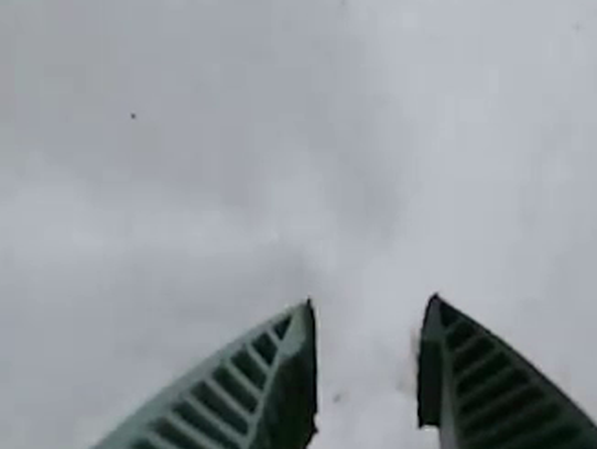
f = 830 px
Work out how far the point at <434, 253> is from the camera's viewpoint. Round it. I'd estimate 6 in.
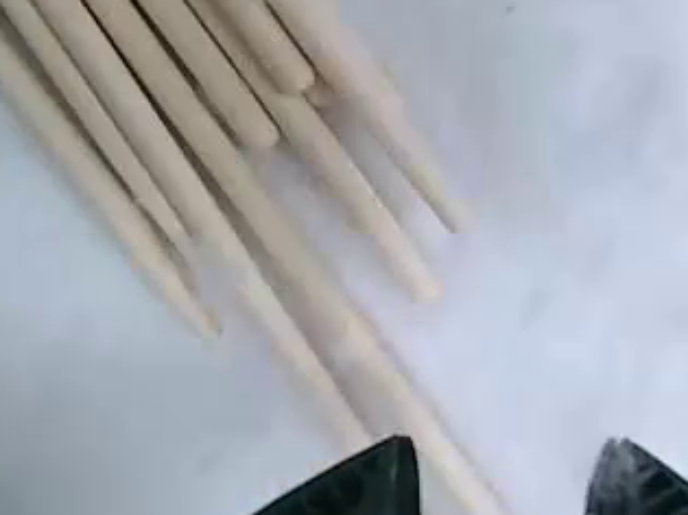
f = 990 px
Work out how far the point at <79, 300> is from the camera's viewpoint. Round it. I'd estimate 7 in.
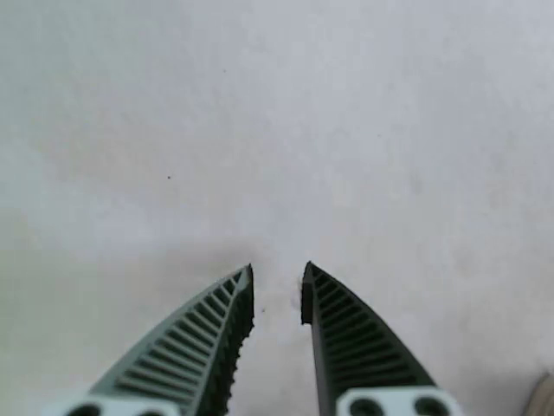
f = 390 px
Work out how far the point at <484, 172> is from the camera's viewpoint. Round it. I'd estimate 6 in.
